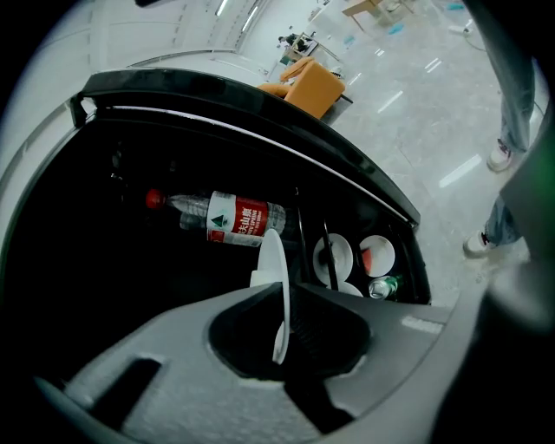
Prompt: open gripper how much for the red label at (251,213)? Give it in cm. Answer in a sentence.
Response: The real width of the red label at (251,213) is roughly 4.8 centimeters.

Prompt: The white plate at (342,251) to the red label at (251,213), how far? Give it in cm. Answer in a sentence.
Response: Going straight from the white plate at (342,251) to the red label at (251,213) covers 28.7 centimeters.

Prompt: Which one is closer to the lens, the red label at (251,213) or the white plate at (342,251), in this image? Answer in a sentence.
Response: Of the red label at (251,213) and the white plate at (342,251), the shallower in depth is the red label.

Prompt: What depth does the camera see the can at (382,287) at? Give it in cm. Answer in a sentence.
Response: The range from the camera to the can at (382,287) is 28.0 centimeters.

